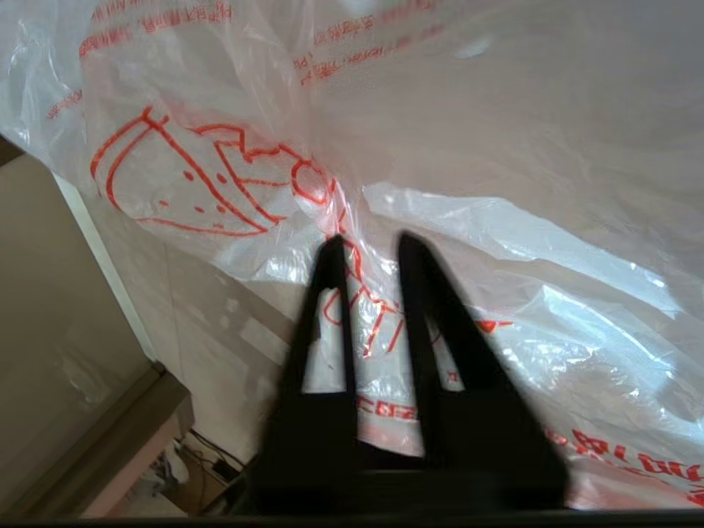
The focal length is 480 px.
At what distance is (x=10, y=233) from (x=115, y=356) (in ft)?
1.046

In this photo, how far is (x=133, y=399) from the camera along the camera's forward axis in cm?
85.1

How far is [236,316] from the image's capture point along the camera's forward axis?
581 millimetres

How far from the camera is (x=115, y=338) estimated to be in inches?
30.62

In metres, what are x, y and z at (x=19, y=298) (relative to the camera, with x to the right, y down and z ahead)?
(-0.432, 0.045, 0.597)

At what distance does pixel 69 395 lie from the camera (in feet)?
2.449

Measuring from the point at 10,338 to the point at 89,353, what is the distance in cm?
14.3

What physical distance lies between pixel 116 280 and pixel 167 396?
27.1cm

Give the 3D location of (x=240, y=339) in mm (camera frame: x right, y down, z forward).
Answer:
(-148, 98, 618)

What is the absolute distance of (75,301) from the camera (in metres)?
0.674

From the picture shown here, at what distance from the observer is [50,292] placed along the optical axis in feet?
2.086

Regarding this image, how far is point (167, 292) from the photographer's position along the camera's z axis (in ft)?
2.119

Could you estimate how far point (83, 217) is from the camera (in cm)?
60.9

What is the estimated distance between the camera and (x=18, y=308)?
603 millimetres

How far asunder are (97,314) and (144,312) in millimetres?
69

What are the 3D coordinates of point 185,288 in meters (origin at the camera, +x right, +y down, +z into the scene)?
(-0.215, 0.032, 0.607)

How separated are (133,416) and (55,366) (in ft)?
0.675

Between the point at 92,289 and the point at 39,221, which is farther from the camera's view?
the point at 92,289

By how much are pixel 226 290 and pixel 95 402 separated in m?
0.435
